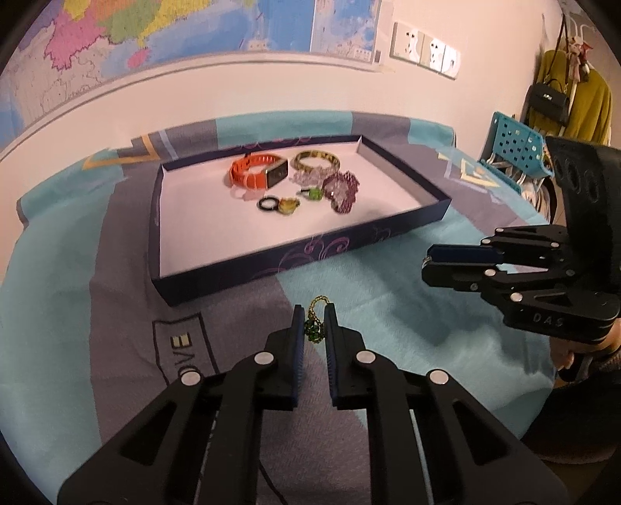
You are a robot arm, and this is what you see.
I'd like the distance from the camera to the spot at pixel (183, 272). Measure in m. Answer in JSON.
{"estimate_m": 0.135}

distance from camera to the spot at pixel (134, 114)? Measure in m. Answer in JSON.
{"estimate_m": 0.244}

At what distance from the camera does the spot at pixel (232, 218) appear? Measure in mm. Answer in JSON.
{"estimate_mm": 219}

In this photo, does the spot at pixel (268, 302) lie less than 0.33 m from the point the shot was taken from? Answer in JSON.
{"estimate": true}

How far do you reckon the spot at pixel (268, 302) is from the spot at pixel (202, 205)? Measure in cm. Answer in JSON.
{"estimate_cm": 13.4}

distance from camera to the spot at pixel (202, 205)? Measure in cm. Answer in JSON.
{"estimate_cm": 22.8}

